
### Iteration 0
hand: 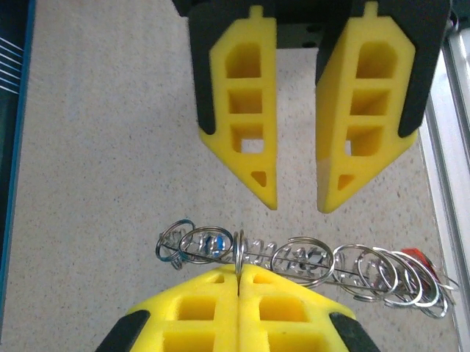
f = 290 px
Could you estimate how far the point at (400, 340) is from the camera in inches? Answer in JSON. {"value_in": 11.9}
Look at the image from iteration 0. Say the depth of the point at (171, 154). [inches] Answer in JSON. {"value_in": 17.7}
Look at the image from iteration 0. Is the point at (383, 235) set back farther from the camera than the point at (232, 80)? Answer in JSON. {"value": true}

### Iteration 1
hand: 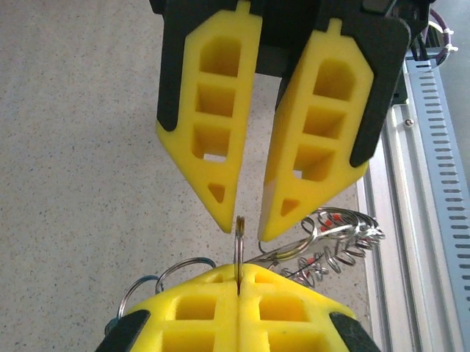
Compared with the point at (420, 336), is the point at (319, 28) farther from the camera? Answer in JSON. {"value": false}
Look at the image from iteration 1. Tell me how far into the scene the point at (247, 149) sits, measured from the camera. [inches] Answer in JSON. {"value_in": 15.9}
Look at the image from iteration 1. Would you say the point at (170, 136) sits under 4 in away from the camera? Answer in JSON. {"value": true}

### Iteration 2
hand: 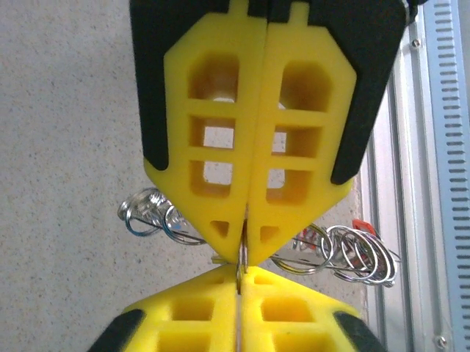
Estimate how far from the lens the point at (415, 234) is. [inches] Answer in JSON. {"value_in": 13.1}
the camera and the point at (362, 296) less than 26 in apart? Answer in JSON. {"value": true}
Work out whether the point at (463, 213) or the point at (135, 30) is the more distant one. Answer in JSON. {"value": "point at (463, 213)"}
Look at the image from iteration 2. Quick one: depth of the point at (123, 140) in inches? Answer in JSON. {"value_in": 15.3}
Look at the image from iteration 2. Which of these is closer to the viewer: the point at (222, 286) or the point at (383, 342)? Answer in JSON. {"value": "point at (222, 286)"}

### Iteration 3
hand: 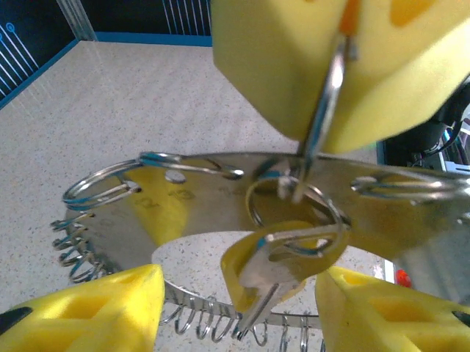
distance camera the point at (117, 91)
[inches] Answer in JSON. {"value_in": 22.6}
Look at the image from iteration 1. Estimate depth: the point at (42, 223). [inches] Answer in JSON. {"value_in": 16.3}
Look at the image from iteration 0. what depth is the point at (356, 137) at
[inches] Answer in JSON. {"value_in": 3.9}
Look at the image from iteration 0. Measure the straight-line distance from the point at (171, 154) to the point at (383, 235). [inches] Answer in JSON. {"value_in": 12.3}
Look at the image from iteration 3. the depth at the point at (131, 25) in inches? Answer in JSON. {"value_in": 29.0}
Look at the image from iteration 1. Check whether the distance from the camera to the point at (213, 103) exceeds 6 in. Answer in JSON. {"value": false}
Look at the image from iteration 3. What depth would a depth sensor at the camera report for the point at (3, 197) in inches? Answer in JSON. {"value_in": 16.6}
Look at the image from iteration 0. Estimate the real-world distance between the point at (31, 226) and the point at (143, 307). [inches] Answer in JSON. {"value_in": 23.6}
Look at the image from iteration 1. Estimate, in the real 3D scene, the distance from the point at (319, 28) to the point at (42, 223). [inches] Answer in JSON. {"value_in": 18.4}
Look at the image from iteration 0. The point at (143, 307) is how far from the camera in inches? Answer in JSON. {"value_in": 2.6}
